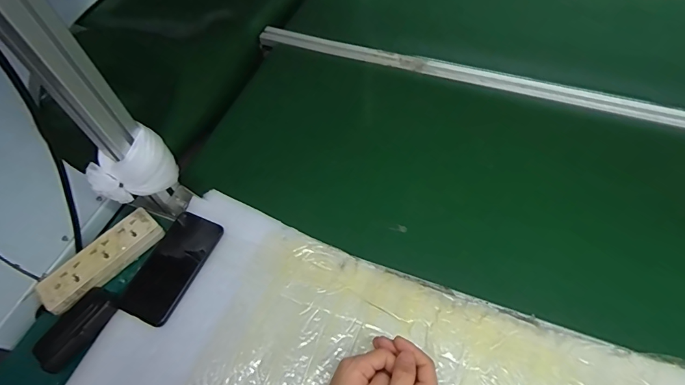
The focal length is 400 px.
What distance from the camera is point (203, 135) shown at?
2.409 ft

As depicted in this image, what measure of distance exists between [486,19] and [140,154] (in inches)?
36.57

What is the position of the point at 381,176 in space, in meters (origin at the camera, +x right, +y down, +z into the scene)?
(0.079, -0.032, 0.804)

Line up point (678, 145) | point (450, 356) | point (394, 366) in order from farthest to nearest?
point (678, 145), point (450, 356), point (394, 366)

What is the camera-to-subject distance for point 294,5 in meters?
0.95

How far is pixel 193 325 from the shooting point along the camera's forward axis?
0.52 metres

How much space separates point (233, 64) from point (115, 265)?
1.524 ft

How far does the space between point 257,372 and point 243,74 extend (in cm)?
57.2

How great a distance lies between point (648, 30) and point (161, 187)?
1092 mm

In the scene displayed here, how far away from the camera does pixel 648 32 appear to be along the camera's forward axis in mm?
918

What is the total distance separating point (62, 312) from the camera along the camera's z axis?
1.742 ft

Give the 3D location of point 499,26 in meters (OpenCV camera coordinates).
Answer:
(0.413, -0.435, 1.040)

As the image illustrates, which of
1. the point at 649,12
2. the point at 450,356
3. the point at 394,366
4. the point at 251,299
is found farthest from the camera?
the point at 649,12

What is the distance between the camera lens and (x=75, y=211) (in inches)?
22.00

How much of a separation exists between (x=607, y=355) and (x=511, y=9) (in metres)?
0.86

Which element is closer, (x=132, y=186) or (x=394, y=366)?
(x=394, y=366)

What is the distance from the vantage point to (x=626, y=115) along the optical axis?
26.72 inches

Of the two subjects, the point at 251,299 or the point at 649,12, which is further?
the point at 649,12

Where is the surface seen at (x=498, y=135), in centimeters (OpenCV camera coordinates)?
(29.9, -10.9, 75.6)

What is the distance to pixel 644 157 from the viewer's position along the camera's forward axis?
0.66 metres

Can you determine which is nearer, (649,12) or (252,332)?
(252,332)

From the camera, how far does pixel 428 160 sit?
2.591 feet

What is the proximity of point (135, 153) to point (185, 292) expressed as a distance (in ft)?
0.65
